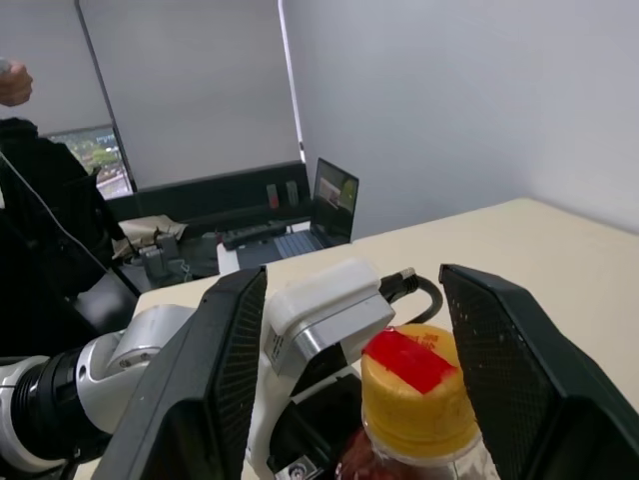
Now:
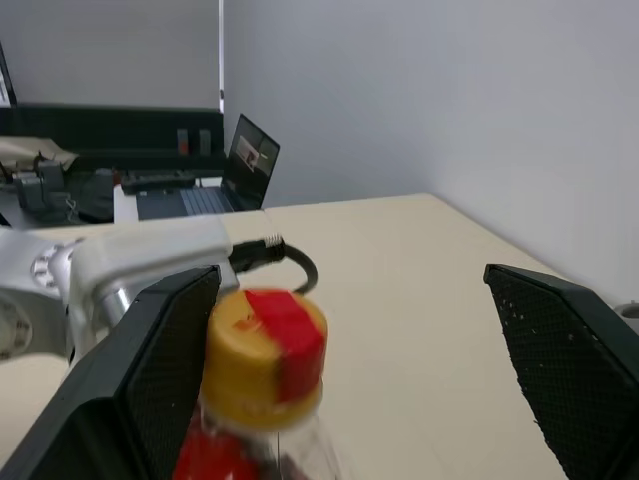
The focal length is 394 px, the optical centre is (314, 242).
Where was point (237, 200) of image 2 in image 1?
[325, 238]
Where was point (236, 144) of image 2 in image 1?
[318, 187]
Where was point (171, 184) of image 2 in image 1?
[265, 235]
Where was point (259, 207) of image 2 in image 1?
[348, 241]
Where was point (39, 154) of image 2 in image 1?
[157, 229]
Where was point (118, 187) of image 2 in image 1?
[220, 245]
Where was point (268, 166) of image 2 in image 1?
[350, 201]
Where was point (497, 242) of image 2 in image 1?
[619, 235]
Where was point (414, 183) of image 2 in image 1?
[507, 190]
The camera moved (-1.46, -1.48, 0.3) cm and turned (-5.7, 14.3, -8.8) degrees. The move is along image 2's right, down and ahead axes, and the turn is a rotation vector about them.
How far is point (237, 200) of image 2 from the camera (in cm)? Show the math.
Same point in image 1: (325, 238)
Lens distortion: small
Corrected for the turn = (325, 238) rotated by (5.7, -14.3, 8.8) degrees = (229, 192)
Disparity in x = 229 - 237 = -8 px, too small to triangulate
Depth ≈ 91.2 cm
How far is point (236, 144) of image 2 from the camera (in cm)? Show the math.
Same point in image 1: (318, 187)
Lens distortion: small
Corrected for the turn = (318, 187) rotated by (5.7, -14.3, 8.8) degrees = (229, 138)
Disparity in x = 229 - 236 = -7 px, too small to triangulate
Depth ≈ 94.7 cm
